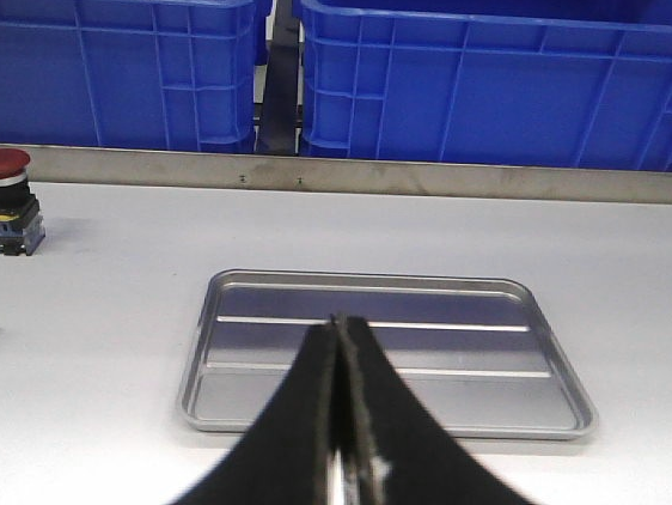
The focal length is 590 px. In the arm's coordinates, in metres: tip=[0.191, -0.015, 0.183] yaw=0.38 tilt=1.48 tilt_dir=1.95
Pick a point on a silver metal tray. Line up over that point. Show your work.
Silver metal tray: pixel (470, 342)
Spot straight below the gripper: below the image
Error right in the image ≈ 0.093 m
Error up in the image ≈ 0.225 m
Image right, in the arm's axes = (cos(yaw), sin(yaw)) = (cos(0.38), sin(0.38)) = (0.929, 0.371)
Image up, in the arm's axes = (-sin(yaw), cos(yaw)) = (-0.371, 0.929)
Move = error right × image right + error up × image up = 0.093 × (0.929, 0.371) + 0.225 × (-0.371, 0.929) = (0.003, 0.244) m
Target = tip + move = (0.191, -0.015) + (0.003, 0.244) = (0.194, 0.229) m
Length of the move = √(0.003² + 0.244²) = 0.244 m
Lined up before moving (within 0.02 m)? 0.244 ≥ 0.02, so no
